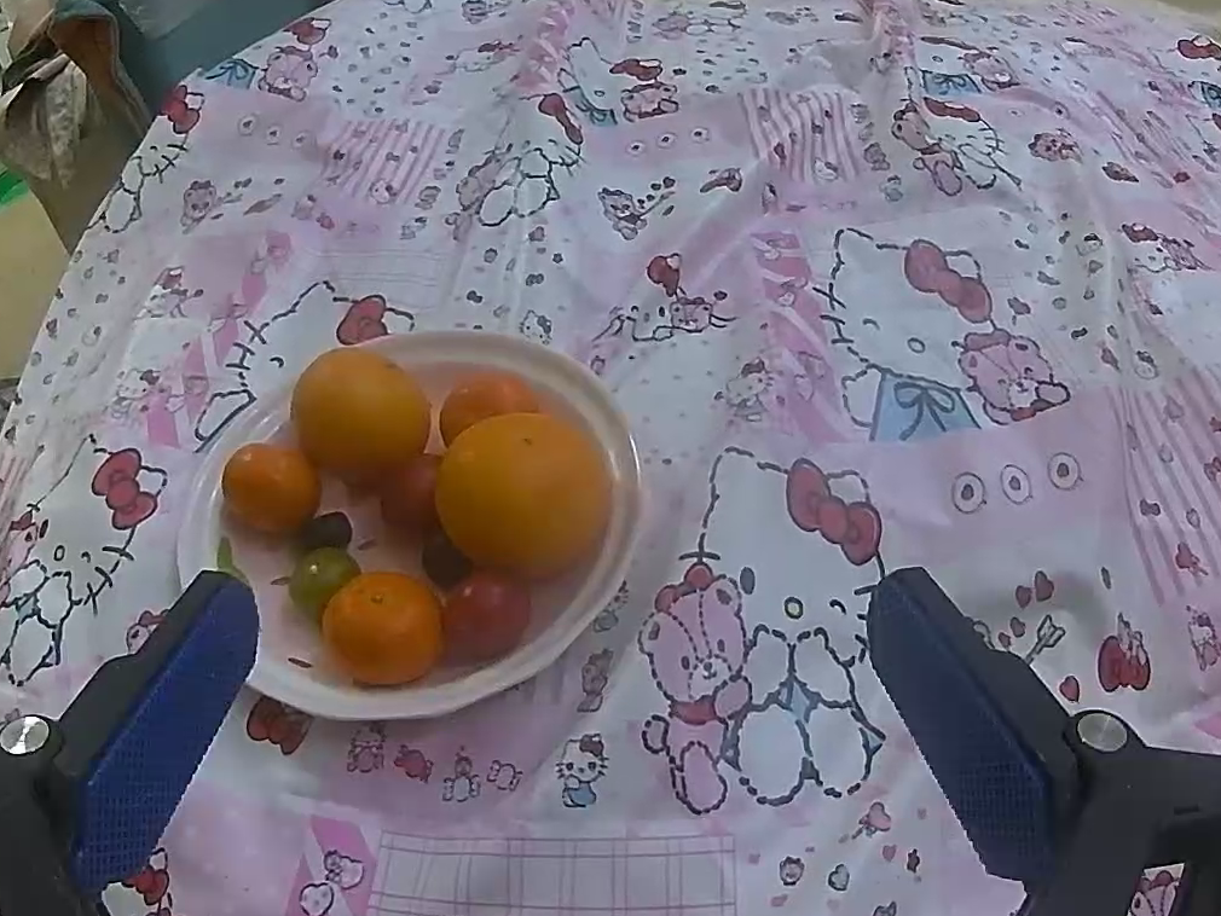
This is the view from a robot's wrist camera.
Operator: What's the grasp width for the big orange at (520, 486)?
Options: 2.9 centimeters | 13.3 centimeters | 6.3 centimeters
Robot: 6.3 centimeters
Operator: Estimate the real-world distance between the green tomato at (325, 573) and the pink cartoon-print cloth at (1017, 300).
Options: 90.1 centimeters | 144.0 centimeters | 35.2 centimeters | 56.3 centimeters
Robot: 35.2 centimeters
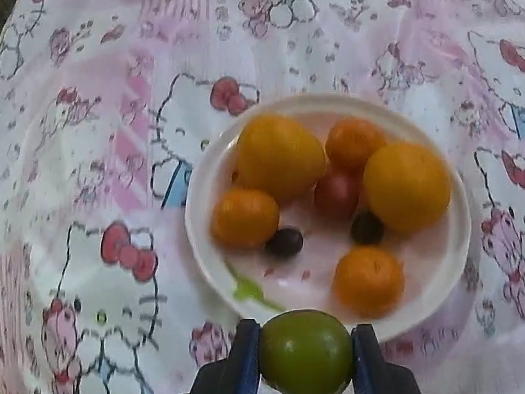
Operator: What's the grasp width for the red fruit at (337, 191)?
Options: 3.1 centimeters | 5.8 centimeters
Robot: 3.1 centimeters
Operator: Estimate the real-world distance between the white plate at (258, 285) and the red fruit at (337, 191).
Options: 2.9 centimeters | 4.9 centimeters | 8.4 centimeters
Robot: 8.4 centimeters
